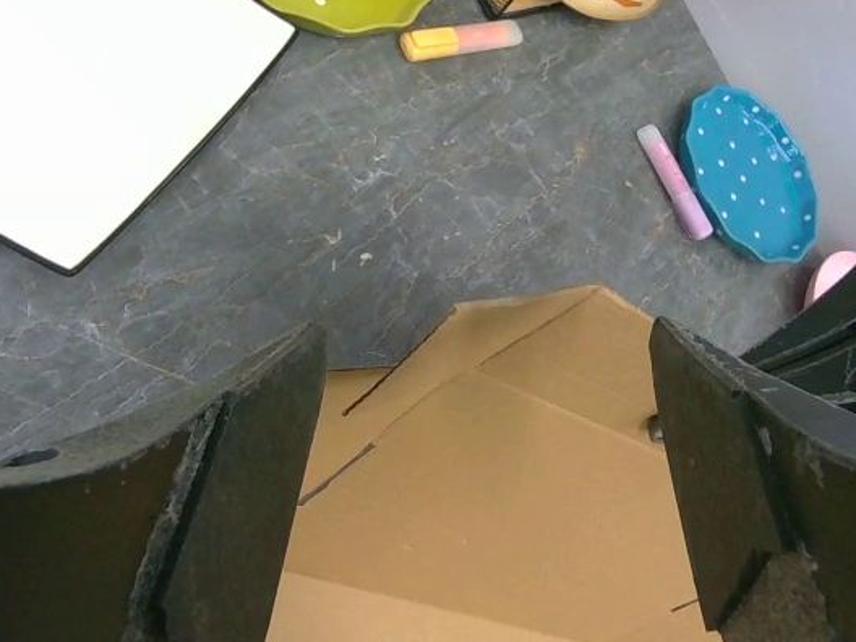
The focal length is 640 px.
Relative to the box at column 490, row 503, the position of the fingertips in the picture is higher.
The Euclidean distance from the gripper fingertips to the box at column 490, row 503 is 6.2 inches.
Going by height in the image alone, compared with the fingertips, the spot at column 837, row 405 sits lower.
